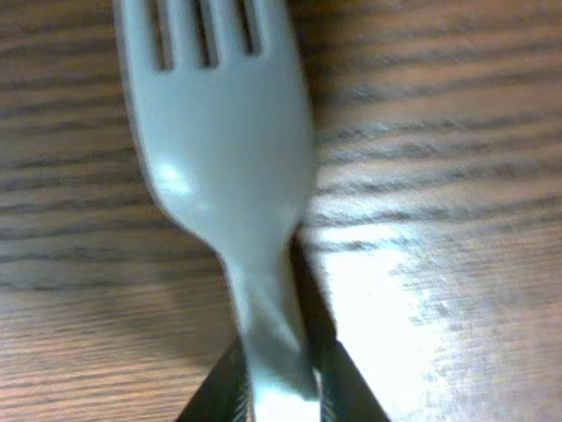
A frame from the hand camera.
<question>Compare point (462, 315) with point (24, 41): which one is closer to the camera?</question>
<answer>point (24, 41)</answer>
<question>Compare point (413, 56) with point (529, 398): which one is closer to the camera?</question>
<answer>point (413, 56)</answer>
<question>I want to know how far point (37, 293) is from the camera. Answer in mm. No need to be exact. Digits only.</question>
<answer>81</answer>
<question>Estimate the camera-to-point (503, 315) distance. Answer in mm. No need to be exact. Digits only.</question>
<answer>94</answer>
